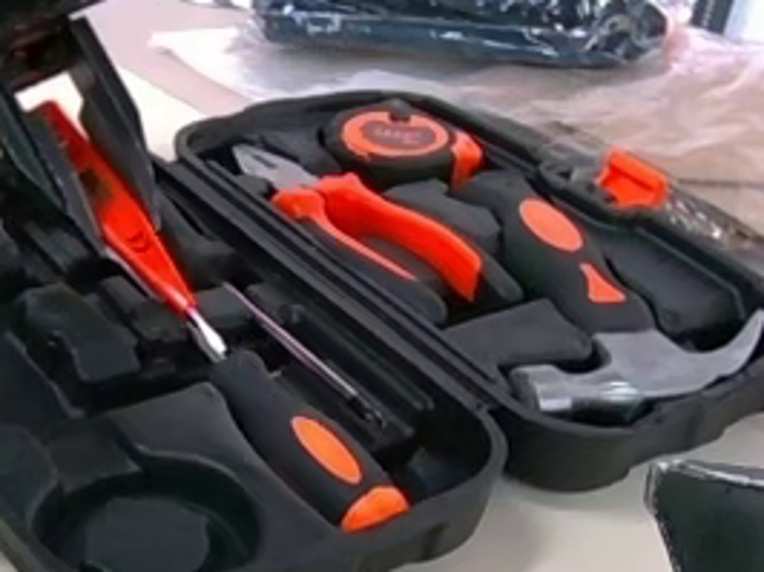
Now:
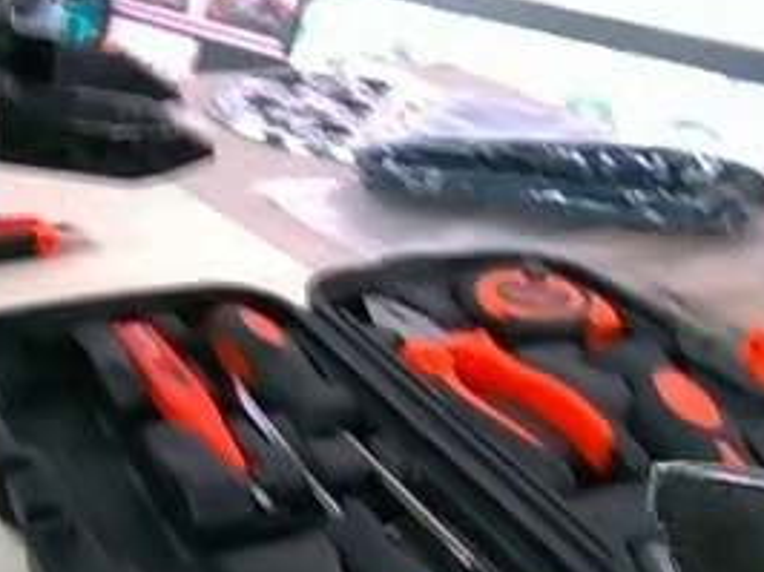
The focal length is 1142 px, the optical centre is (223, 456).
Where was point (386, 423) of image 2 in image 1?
[263, 271]
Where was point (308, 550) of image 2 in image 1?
[196, 398]
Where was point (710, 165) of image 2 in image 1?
out of view
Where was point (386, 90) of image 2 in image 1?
out of view
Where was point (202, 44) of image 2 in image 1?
out of view
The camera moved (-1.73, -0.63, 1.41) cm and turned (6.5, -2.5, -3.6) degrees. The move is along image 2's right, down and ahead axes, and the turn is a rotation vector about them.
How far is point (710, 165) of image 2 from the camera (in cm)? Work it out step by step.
Match in image 1: out of view, so can't triangulate
Estimated depth ≈ 57.8 cm
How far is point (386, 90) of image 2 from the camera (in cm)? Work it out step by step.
Match in image 1: out of view, so can't triangulate
Estimated depth ≈ 83.9 cm
